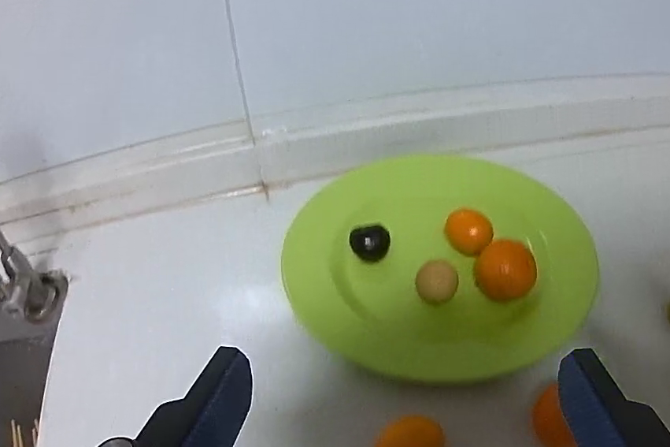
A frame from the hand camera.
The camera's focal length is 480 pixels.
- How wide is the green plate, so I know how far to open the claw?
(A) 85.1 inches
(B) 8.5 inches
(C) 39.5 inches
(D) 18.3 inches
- B
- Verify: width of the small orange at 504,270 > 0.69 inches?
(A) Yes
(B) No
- A
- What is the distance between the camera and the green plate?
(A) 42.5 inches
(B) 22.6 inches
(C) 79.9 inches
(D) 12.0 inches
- D
